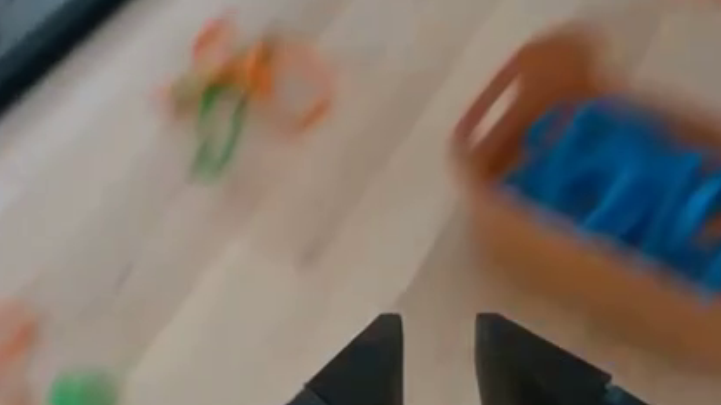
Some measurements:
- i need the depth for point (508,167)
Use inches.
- about 10.7 in
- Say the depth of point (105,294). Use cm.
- about 28.6 cm
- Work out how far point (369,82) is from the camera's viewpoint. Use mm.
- about 344 mm
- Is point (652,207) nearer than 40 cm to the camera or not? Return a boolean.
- true
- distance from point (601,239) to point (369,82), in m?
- about 0.175 m
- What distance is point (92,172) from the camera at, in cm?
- about 33.8 cm
